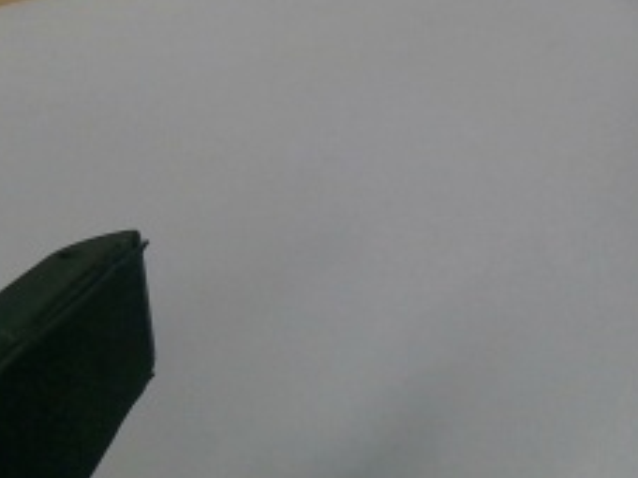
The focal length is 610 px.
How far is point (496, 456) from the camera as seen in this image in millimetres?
163

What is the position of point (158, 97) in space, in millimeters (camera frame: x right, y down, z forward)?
(-73, -66, 286)

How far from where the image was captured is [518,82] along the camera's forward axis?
0.950ft

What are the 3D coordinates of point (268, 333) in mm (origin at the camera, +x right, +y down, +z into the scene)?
(-15, 29, 194)

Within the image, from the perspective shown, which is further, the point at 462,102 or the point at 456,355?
the point at 462,102

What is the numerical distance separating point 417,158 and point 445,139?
0.062 ft

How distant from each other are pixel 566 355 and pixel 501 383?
0.079 ft

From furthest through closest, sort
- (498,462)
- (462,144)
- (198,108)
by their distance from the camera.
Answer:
(198,108) > (462,144) > (498,462)

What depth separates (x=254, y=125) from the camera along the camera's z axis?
26.9cm

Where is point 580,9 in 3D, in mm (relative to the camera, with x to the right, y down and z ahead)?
(155, -136, 343)

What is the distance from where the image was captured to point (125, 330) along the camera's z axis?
0.087m

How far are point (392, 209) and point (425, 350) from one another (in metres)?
0.063

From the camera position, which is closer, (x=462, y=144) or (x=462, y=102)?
(x=462, y=144)

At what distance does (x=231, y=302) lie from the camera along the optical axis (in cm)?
20.3

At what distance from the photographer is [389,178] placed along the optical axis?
0.243 m

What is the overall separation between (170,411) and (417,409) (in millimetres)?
69

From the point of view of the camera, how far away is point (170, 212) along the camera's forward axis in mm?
233

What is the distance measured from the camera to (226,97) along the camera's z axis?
28.5 cm

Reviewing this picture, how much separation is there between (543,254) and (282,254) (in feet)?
0.305

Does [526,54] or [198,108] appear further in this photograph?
[526,54]

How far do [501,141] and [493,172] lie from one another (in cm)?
2.2

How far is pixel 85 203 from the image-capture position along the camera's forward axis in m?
0.237

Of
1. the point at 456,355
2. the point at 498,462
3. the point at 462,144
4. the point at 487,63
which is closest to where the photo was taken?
the point at 498,462
